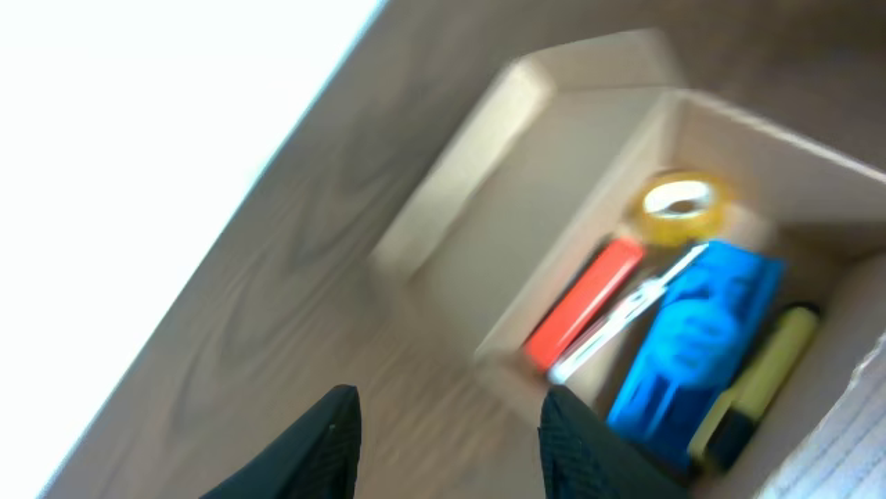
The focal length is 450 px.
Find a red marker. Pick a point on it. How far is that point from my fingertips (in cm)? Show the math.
Where the fingertips would meet: at (442, 409), depth ~ 9.5 cm
Red marker: at (613, 265), depth ~ 29.6 cm
Ahead = object depth - fingertip depth = 29.6 - 9.5 = 20.1 cm
Right of the fingertips ~ 11.1 cm
Down from the fingertips ~ -2.4 cm
Straight-line distance = sqrt(ahead**2 + right**2 + down**2) = sqrt(20.1**2 + 11.1**2 + (-2.4)**2) = 23.1 cm
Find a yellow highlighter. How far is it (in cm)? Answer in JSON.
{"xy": [724, 431], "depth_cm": 24.6}
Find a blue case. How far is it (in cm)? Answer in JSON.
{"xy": [715, 304], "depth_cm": 28.8}
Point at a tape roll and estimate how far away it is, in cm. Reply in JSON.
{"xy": [684, 198], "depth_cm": 30.1}
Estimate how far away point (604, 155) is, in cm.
26.3
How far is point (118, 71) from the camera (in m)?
0.379
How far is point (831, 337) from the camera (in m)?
0.239
